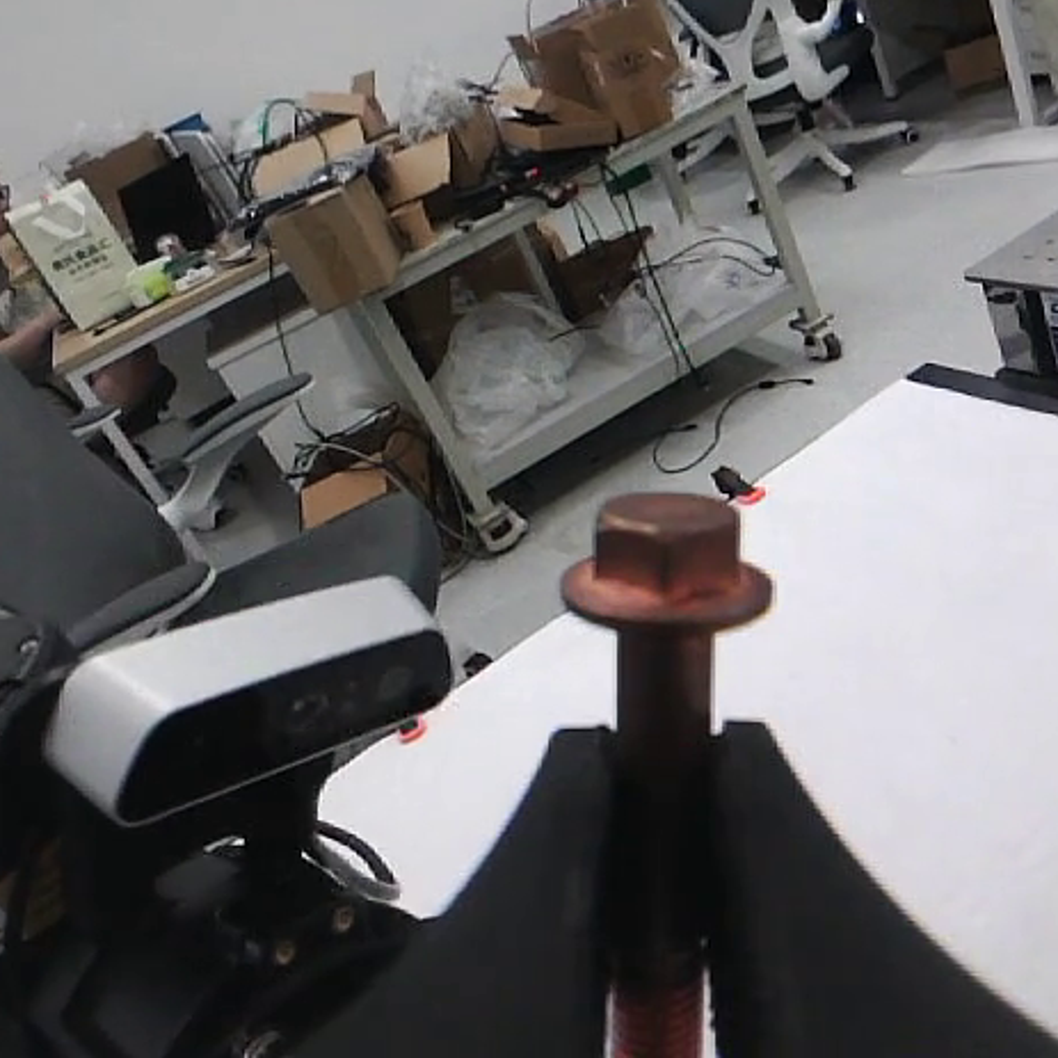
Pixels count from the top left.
The copper bolt at (666, 583) is where the cardboard box at (334, 241) needs to go. Does it have to move closer to the camera or farther from the camera?
Options: closer | farther

closer

Looking at this image, is the cardboard box at (334, 241) too wide for a gripper whose fingers open to 36 cm?
Options: No | Yes

No

Tell me which way the cardboard box at (334, 241) should move sideways to be centred in the frame.
Options: left | right

right

Against the copper bolt at (666, 583), is the cardboard box at (334, 241) down or up in the picture?
Options: up | down

up

In the picture, would the cardboard box at (334, 241) be moved right or left to get to the copper bolt at (666, 583)?
Options: right | left

right

